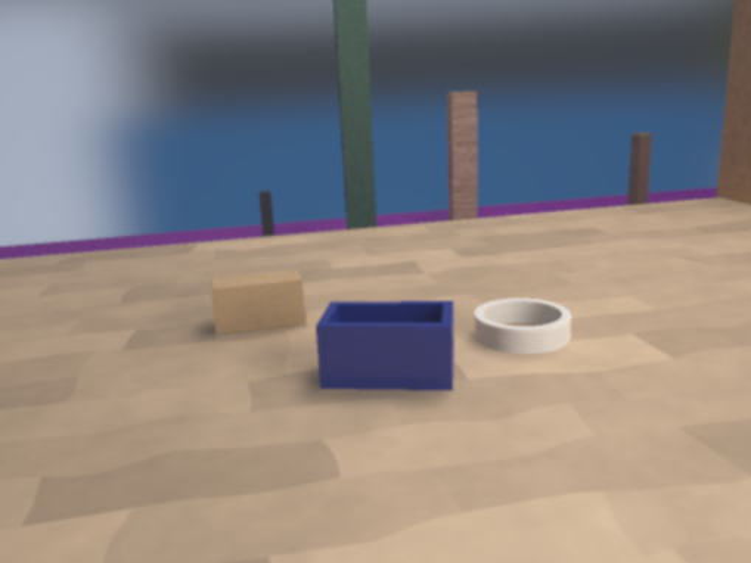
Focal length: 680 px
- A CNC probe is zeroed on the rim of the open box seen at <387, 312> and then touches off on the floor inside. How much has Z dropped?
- 48 mm.
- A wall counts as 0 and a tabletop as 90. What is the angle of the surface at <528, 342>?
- 0°.
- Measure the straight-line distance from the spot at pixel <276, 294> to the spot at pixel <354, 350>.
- 182 mm.
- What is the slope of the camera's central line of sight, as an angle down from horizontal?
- 16°.
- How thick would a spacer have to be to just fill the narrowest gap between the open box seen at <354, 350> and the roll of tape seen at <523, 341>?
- 43 mm.
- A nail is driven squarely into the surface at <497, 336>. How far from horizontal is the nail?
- 0°.
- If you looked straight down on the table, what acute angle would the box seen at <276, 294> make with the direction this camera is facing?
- 78°.
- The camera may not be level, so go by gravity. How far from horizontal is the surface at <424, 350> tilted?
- 90°.
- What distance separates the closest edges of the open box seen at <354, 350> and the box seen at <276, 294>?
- 105 mm.
